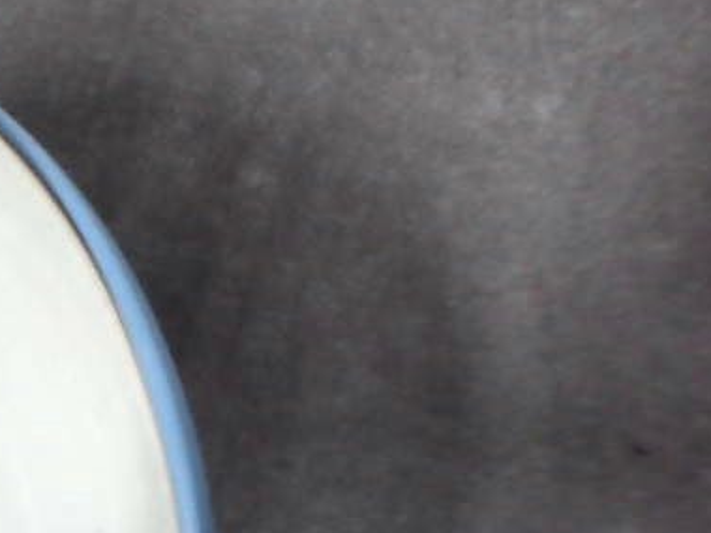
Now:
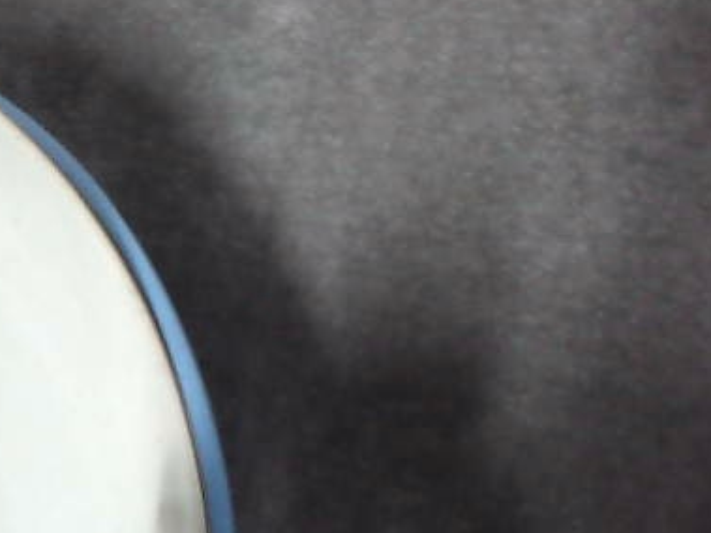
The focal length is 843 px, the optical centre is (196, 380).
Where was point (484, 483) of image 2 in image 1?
[373, 497]
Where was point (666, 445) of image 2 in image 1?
[486, 477]
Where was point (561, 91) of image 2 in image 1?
[434, 247]
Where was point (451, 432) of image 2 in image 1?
[353, 463]
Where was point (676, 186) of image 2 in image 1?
[499, 313]
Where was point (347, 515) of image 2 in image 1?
[282, 516]
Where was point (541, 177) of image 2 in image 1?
[418, 300]
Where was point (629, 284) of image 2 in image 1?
[468, 373]
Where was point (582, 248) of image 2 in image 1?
[441, 348]
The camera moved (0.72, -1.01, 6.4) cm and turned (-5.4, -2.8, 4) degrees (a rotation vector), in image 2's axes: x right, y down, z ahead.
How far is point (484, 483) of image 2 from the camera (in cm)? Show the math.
Same point in image 1: (373, 497)
Lens distortion: small
Corrected for the turn = (373, 497) rotated by (5.4, 2.8, -4) degrees = (420, 404)
Shift in y = 404 - 483 = -79 px
Pixels from centre = 404 - 380 = 24 px
Depth = (focal length * move down - pixels from centre * move ahead) / shift = (843 * (-1.01) - 24 * 6.4) / (-79) = (-851.43 - 153.6) / (-79) = -1005.03 / (-79) = 12.7 cm
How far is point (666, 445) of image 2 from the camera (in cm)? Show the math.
Same point in image 1: (486, 477)
Lens distortion: small
Corrected for the turn = (486, 477) rotated by (5.4, 2.8, -4) degrees = (535, 376)
Shift in x = 535 - 666 = -131 px
Pixels from centre = 535 - 196 = 339 px
Depth = (focal length * move right - pixels from centre * move ahead) / shift = (843 * 0.72 - 339 * 6.4) / (-131) = (606.96 - 2169.6) / (-131) = -1562.64 / (-131) = 11.9 cm
